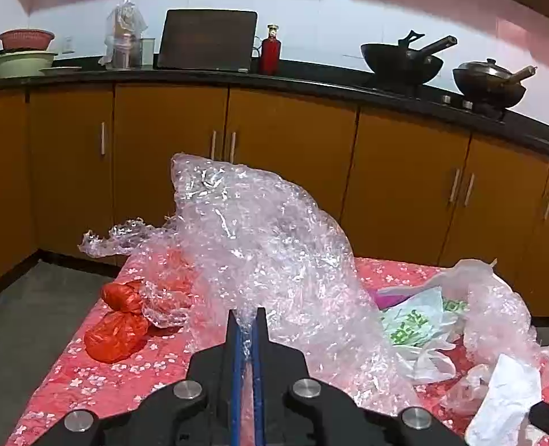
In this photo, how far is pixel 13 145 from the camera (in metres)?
0.970

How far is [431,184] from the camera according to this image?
1.025m

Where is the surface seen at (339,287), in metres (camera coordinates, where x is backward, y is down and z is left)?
(-0.150, 0.028, -0.028)

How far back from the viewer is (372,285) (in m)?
0.462

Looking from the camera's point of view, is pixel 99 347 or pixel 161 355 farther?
pixel 161 355

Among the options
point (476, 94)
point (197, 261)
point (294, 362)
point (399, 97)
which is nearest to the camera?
point (294, 362)

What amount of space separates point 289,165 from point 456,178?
539mm

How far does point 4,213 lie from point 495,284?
4.445ft

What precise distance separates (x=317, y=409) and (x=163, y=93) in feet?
3.482

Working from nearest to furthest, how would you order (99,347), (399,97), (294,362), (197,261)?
(294,362) < (197,261) < (99,347) < (399,97)

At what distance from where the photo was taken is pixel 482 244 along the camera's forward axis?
1.083m

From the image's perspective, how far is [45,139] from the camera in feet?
3.421

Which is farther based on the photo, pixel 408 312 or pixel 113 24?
pixel 113 24

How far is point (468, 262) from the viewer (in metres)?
0.283

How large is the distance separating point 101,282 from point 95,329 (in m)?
1.071

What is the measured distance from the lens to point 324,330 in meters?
0.134

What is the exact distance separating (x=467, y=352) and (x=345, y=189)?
825 millimetres

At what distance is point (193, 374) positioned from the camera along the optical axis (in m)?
0.086

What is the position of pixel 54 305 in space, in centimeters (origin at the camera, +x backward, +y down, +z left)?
(-103.1, 28.8, 76.6)

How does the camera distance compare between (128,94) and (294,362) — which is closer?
(294,362)

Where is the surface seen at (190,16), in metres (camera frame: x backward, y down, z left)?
(-1.352, -0.933, 0.361)

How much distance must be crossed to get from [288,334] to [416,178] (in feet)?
3.322

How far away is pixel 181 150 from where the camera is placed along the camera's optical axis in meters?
1.034
